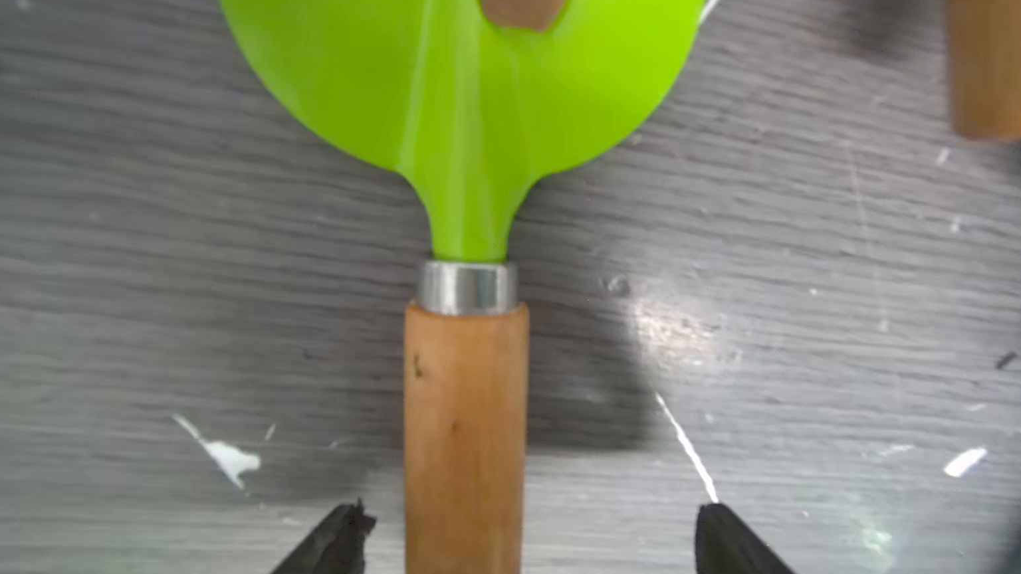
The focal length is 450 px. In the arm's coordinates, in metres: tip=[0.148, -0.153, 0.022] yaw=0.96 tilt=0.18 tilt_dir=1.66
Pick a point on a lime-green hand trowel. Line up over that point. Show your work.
Lime-green hand trowel: pixel (458, 101)
Where the gripper would land: (521, 533)
Error right in the picture ≈ -0.009 m
Error up in the picture ≈ 0.081 m
Picture right, in the arm's axes = (cos(yaw), sin(yaw)) = (cos(0.96), sin(0.96)) = (0.574, 0.819)
Picture up, in the arm's axes = (-sin(yaw), cos(yaw)) = (-0.819, 0.574)
Move = error right × picture right + error up × picture up = -0.009 × (0.574, 0.819) + 0.081 × (-0.819, 0.574) = (-0.072, 0.039) m
New position = tip + move = (0.148, -0.153) + (-0.072, 0.039) = (0.076, -0.114) m
Distance to move = √((-0.072)² + 0.039²) = 0.082 m
Lined up already (within 0.02 m)? 0.082 ≥ 0.02, so no
